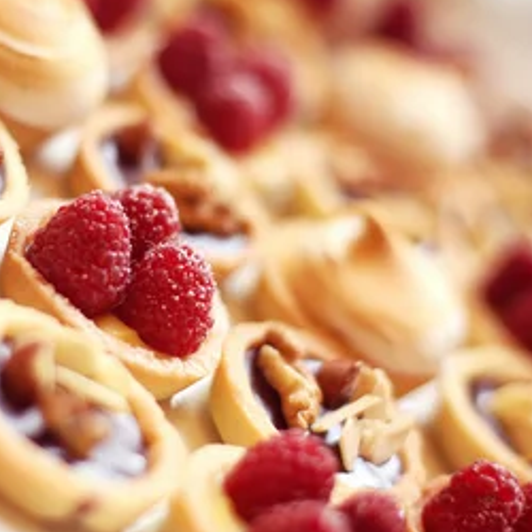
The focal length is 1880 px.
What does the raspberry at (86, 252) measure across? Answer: Maybe 0.018 meters.
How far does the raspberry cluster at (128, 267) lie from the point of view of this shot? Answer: Maybe 0.340 meters.
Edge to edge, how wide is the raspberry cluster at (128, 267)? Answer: 0.035 meters
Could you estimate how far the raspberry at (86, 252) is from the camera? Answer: Its depth is about 0.334 meters.
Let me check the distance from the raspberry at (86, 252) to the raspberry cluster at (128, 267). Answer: Estimated: 0.010 meters.
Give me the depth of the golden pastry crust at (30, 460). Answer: It's roughly 0.308 meters from the lens.
